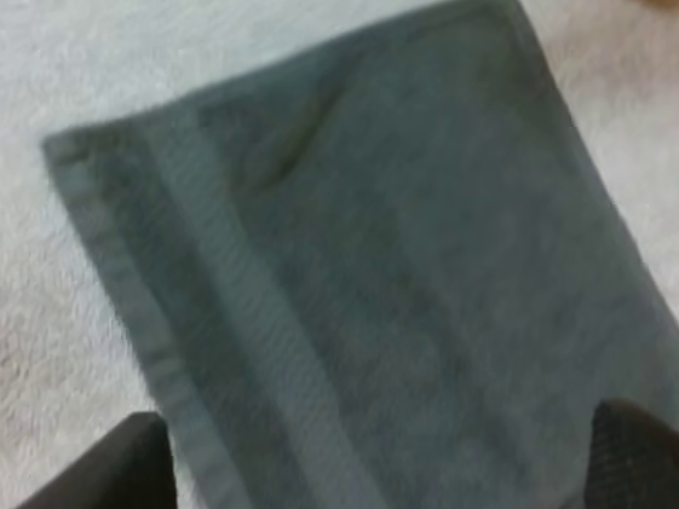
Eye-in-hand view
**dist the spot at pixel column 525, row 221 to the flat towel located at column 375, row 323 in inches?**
4.3

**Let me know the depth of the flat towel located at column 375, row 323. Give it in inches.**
14.3

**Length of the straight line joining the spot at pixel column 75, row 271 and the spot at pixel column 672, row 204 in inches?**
13.6

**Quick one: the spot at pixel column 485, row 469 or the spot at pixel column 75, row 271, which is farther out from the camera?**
spot at pixel column 485, row 469

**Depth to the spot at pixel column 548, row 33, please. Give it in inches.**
17.3

